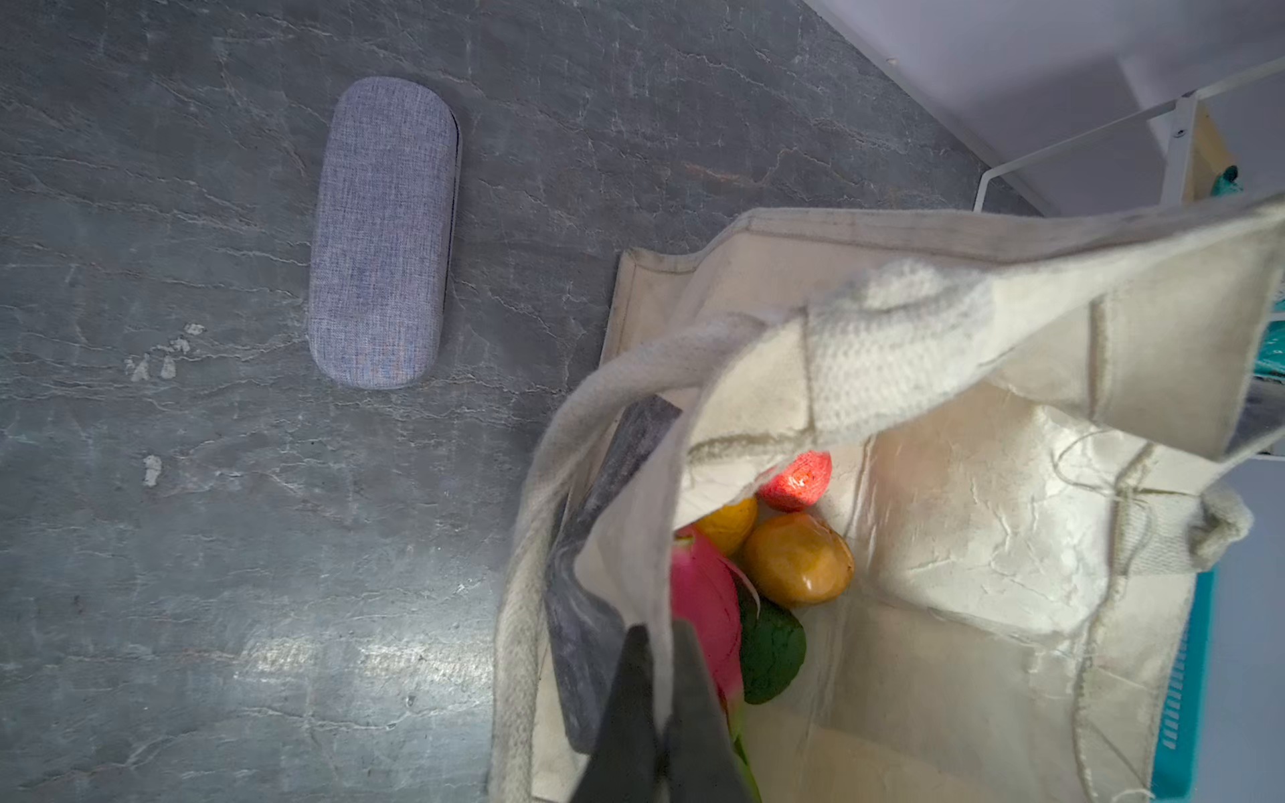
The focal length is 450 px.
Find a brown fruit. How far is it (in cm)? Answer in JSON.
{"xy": [796, 559], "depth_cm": 26.1}
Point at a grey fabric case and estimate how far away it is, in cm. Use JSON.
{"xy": [390, 168], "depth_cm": 24.1}
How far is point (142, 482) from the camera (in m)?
0.223
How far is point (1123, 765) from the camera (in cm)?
23.2
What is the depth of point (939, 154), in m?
0.491
